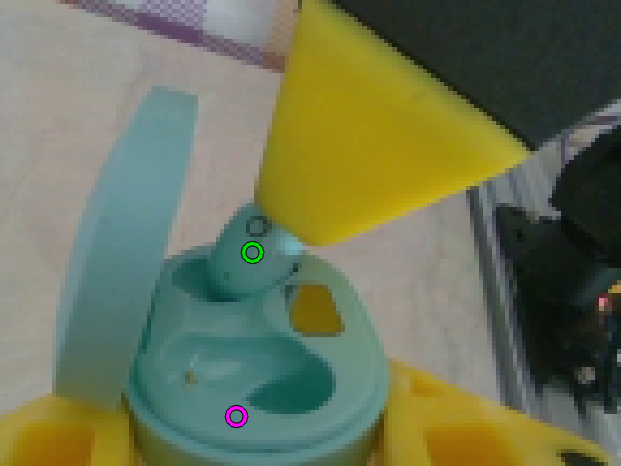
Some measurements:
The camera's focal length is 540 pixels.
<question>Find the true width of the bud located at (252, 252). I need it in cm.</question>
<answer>about 1.6 cm</answer>
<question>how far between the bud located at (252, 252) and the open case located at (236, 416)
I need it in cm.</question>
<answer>about 3.3 cm</answer>
